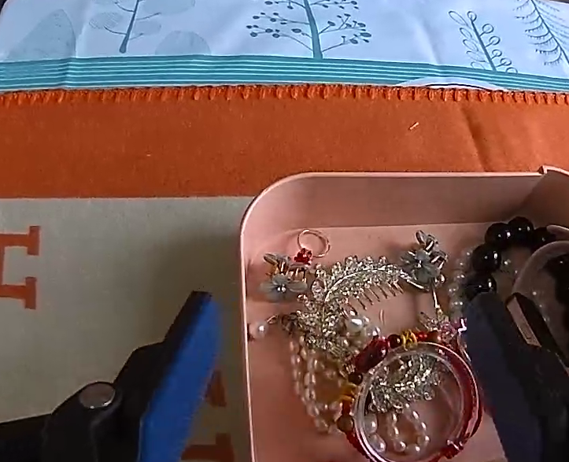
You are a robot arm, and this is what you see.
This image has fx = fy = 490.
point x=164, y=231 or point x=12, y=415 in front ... point x=12, y=415
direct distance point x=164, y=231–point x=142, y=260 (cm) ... 2
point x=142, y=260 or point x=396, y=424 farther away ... point x=142, y=260
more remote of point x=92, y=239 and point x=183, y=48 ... point x=183, y=48
